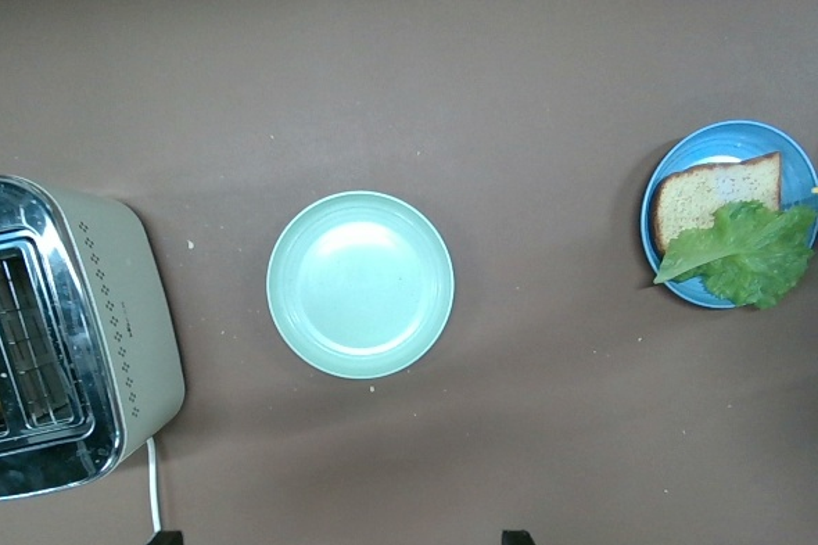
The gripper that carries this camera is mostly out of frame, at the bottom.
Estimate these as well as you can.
side-to-side offset of the toaster at [51, 264] from fingertips
(in millimeters)

236 millimetres left

How much should the hand move up or down, in its own frame, to line up with the toaster at [51, 264]? (in millimeters)

97 millimetres up

How far up or down in the gripper frame must the TCP shift to be aligned with the blue plate at [361, 278]? (in millimeters)

91 millimetres up

Along the tool's pointing axis, how far past the tip is the blue plate at [361, 278]? (in millimeters)

432 millimetres

